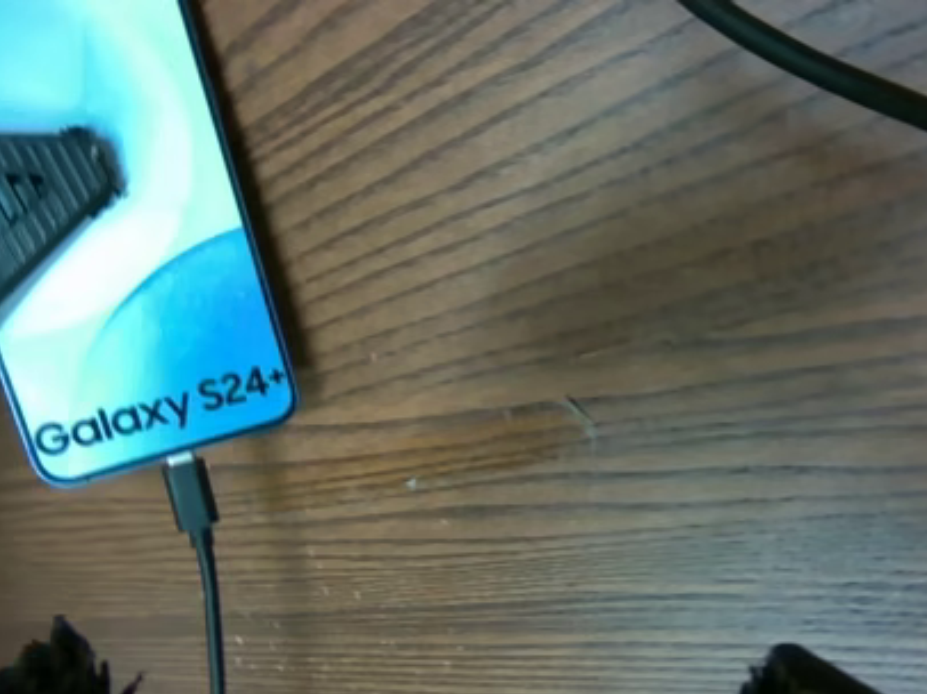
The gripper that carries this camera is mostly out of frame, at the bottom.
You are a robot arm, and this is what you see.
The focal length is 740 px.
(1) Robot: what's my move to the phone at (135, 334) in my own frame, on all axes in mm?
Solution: 88 to the left, 4 up, 125 forward
